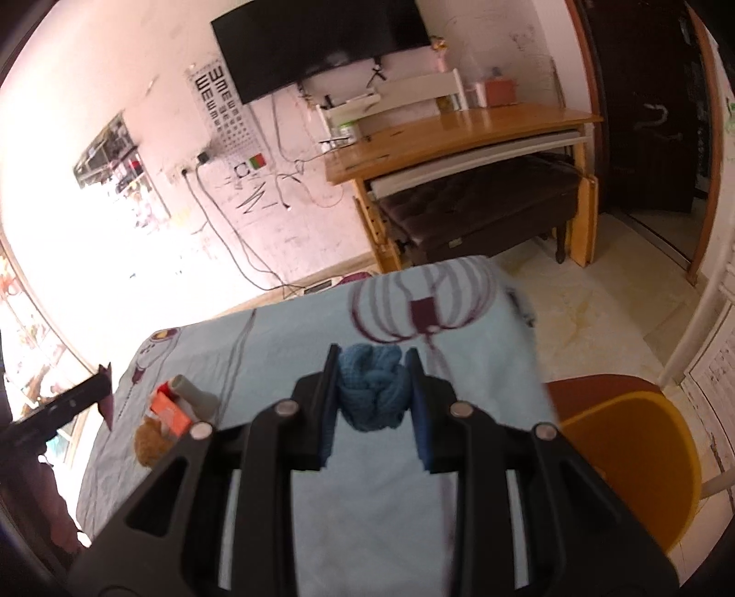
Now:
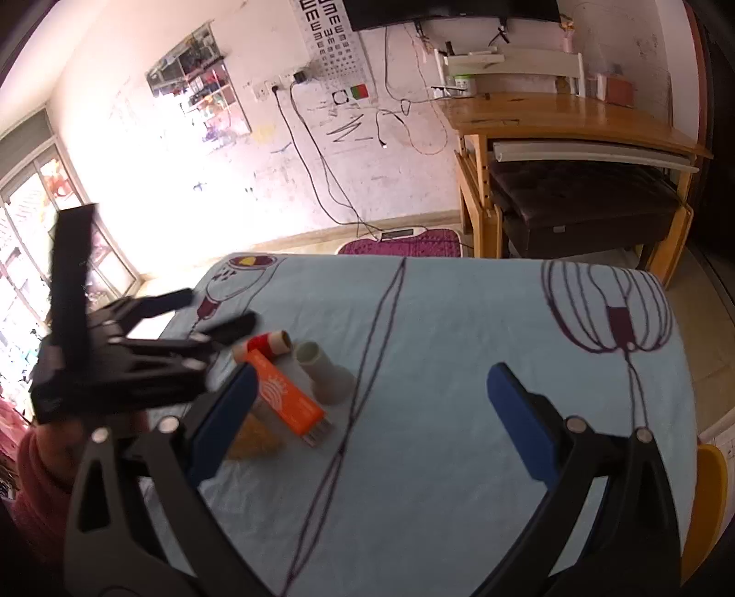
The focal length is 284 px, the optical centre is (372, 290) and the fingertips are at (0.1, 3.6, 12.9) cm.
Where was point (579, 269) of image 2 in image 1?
[388, 277]
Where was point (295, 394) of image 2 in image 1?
[178, 413]
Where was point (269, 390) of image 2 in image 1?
[166, 414]
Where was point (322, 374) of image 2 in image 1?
[193, 398]
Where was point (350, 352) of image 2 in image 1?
[217, 383]
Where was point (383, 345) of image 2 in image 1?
[235, 373]
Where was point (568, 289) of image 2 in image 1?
[374, 297]
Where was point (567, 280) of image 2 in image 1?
[375, 290]
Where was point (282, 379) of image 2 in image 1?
[174, 407]
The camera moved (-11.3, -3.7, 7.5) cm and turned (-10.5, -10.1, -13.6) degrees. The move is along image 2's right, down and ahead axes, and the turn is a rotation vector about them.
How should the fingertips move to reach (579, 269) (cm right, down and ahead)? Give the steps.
Same point in image 1: (388, 277)
Lens distortion: too large to triangulate
Depth by eye ≈ 20.9 cm
Right of the camera ≈ 19.1 cm
Down from the camera ≈ -1.9 cm
Offset = (right, down, depth) - fingertips = (19.1, -1.9, 20.9) - (0.1, 3.6, 12.9) = (19.0, -5.5, 8.0) cm
Is that point where the fingertips would close? no
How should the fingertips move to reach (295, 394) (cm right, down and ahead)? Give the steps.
Same point in image 1: (178, 413)
Lens distortion: too large to triangulate
Depth by eye ≈ 17.9 cm
Right of the camera ≈ -5.2 cm
Down from the camera ≈ 7.1 cm
Offset = (right, down, depth) - fingertips = (-5.2, 7.1, 17.9) - (0.1, 3.6, 12.9) = (-5.3, 3.5, 5.0) cm
Is that point where the fingertips would close? no
